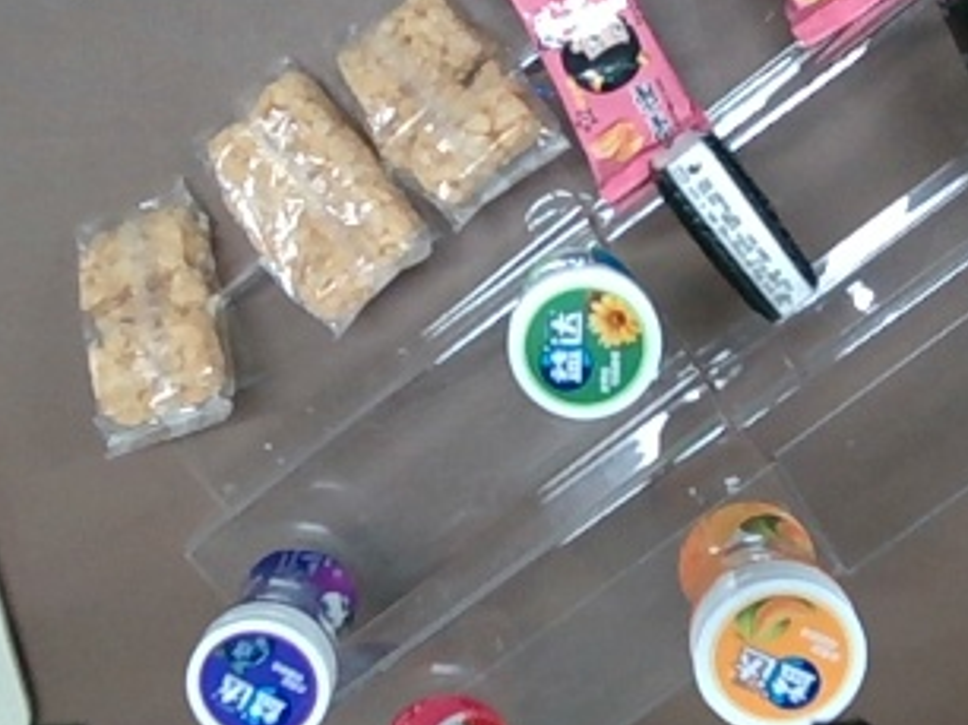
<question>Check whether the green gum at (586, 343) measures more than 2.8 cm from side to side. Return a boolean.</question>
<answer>True</answer>
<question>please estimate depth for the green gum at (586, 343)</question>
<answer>The green gum at (586, 343) appears at a camera distance of 0.434 m.</answer>
